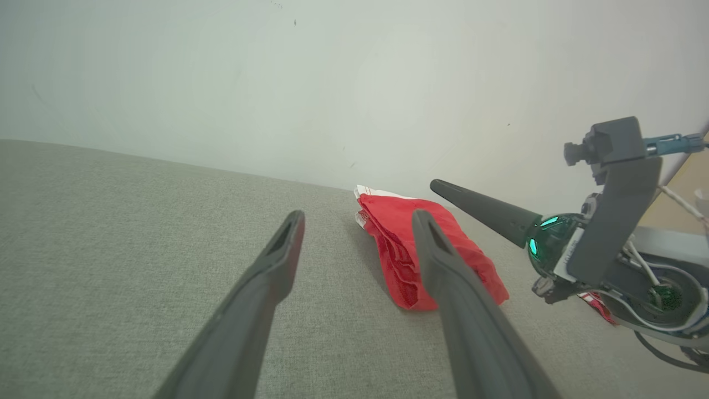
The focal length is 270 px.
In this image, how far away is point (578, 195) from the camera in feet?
2.978

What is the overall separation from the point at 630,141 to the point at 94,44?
0.712 metres

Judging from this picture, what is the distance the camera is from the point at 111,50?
42.6 cm

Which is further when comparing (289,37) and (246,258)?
(289,37)

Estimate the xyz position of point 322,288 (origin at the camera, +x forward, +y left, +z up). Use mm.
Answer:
(259, 33, -75)

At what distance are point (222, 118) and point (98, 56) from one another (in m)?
0.217

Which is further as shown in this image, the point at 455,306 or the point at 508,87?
the point at 508,87

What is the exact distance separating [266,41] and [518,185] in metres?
0.782

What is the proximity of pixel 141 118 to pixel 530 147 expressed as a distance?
94.7 centimetres

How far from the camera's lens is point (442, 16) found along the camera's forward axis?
1.734ft

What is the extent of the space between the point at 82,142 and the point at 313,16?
0.497 meters

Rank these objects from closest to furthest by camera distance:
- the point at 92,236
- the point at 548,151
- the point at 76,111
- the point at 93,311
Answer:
1. the point at 93,311
2. the point at 92,236
3. the point at 76,111
4. the point at 548,151

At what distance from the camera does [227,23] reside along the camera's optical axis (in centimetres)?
45.1

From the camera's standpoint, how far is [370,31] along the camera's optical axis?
0.512 meters

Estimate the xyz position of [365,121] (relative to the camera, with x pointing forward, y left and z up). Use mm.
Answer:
(599, -22, 203)

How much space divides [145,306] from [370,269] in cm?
20.8

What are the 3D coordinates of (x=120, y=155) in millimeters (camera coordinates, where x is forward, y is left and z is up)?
(363, 334, 80)

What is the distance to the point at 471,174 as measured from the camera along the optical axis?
0.747m

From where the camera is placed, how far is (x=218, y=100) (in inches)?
19.90

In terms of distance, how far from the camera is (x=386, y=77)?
0.563m

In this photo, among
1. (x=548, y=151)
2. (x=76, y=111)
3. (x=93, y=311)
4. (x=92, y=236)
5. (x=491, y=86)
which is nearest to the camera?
(x=93, y=311)

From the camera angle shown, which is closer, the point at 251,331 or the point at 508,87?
the point at 251,331

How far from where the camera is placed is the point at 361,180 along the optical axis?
2.195ft
